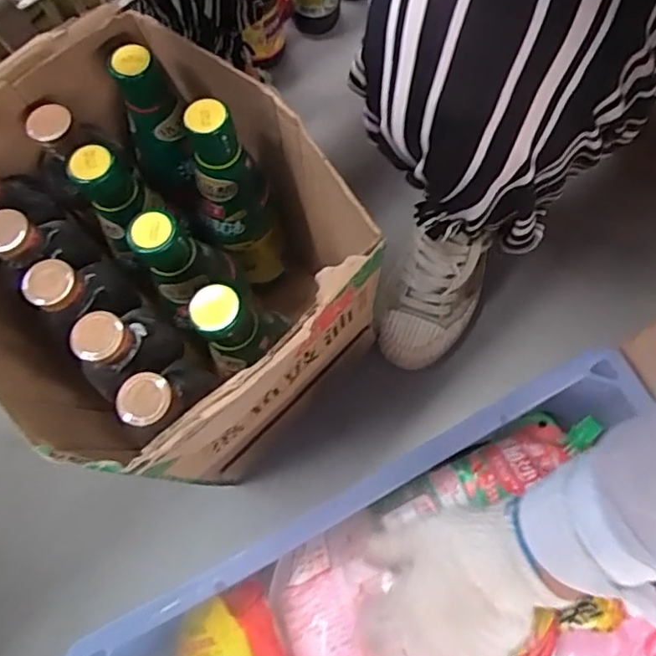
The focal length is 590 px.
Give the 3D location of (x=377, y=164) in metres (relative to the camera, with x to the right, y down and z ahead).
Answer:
(0.061, -0.196, 0.677)

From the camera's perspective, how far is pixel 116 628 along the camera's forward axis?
0.41 metres

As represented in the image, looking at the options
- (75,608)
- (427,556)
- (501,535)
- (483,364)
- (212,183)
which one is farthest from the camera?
(483,364)

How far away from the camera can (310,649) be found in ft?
1.56

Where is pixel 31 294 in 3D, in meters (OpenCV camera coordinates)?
(-0.192, -0.024, 0.398)

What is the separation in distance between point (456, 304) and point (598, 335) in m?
0.15

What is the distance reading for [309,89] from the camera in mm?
688

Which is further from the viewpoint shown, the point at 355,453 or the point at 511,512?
the point at 355,453

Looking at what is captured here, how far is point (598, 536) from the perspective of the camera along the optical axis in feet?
1.02

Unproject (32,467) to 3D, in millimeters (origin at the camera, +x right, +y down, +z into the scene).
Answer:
(-293, 134, 632)

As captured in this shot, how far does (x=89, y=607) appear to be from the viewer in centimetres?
56.0

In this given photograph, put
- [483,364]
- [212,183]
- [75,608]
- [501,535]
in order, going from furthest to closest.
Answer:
[483,364]
[75,608]
[212,183]
[501,535]

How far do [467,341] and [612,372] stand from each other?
207 millimetres

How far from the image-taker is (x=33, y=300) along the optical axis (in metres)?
0.40

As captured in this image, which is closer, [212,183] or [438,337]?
[212,183]

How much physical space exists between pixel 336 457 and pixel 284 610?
155 millimetres

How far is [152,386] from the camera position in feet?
1.21

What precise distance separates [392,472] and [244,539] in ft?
0.78

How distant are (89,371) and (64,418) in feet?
0.11

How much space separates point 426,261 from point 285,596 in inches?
12.24

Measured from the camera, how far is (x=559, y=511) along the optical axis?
0.33 meters

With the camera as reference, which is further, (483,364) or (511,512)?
(483,364)

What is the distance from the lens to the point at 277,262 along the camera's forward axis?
1.983 ft
